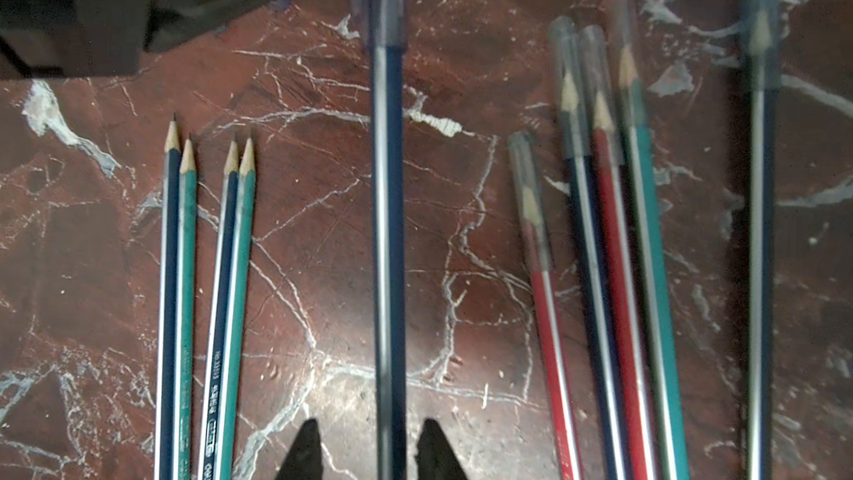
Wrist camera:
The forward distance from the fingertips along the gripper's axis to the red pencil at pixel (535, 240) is 6 centimetres.
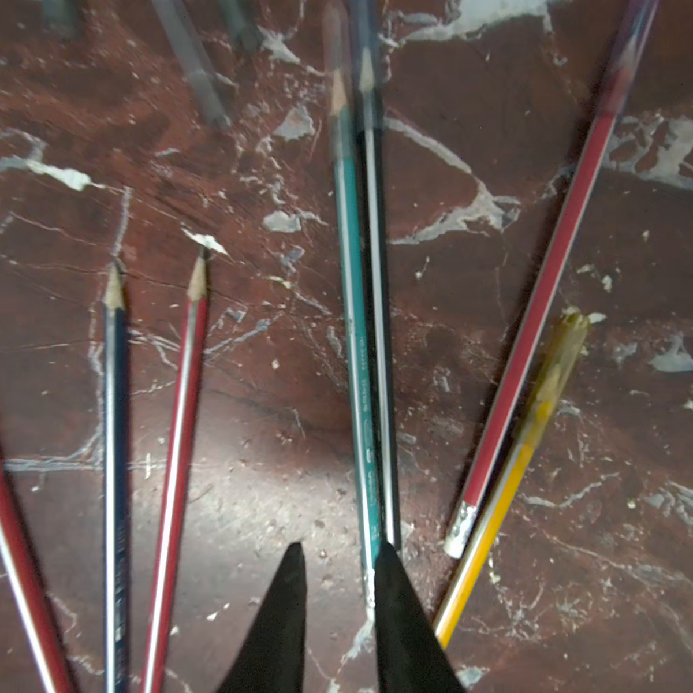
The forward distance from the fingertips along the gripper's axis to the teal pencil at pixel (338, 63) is 10 centimetres.
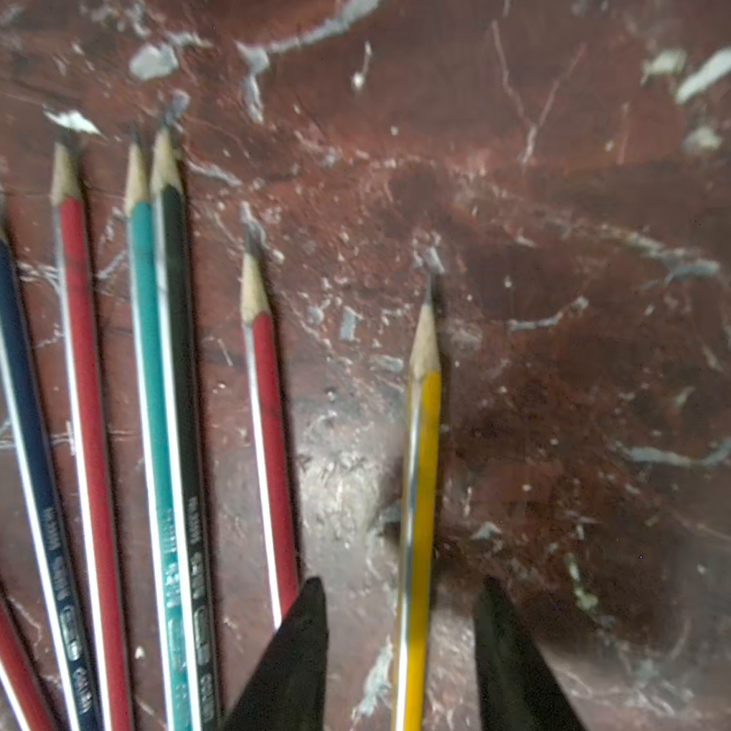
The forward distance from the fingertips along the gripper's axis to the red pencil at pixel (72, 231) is 6 centimetres.
